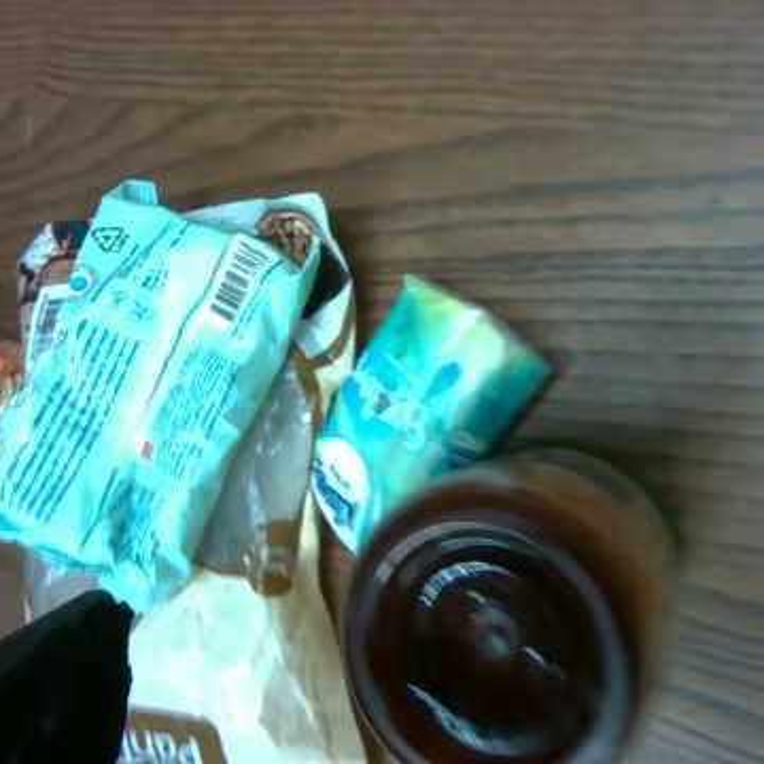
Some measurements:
Q: In a horizontally flipped copy of this image, which side of the dark-lidded jar seen at x=487, y=616 would the barcode seen at x=240, y=281 be on, right or left?
A: right
Q: If the robot clears objects from left to right in the image, which does it pick first, the small teal tissue pack seen at x=423, y=404 or the barcode seen at x=240, y=281?
A: the barcode
Q: In 'the barcode seen at x=240, y=281 is ___ the camera than the dark-lidded jar seen at x=487, y=616', which phrase, closer to or farther from, would make the sentence wrong?
A: closer to
